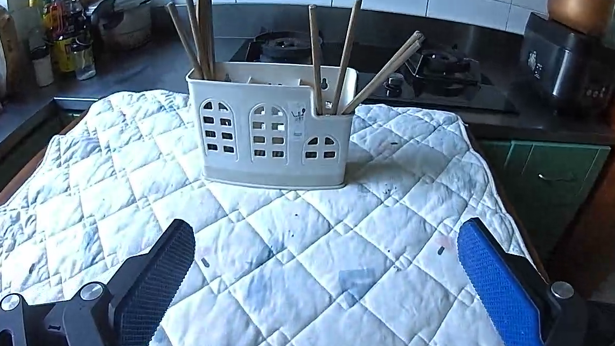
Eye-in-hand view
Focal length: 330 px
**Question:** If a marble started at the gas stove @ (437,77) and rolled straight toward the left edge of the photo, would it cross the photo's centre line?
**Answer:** yes

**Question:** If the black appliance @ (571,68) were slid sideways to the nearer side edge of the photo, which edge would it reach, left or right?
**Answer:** right

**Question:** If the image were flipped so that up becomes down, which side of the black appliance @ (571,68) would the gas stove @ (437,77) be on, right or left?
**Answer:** left

